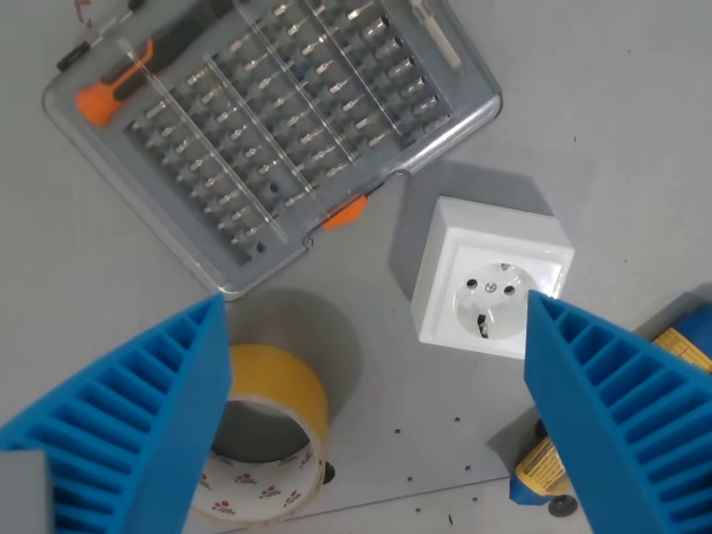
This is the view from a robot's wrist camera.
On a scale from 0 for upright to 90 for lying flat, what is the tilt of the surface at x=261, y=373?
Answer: 1°
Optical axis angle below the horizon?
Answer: 67°
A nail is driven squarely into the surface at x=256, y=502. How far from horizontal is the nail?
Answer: 2°
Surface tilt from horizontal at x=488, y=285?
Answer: 12°
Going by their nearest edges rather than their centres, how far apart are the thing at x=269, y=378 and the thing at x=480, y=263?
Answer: 6.8 cm
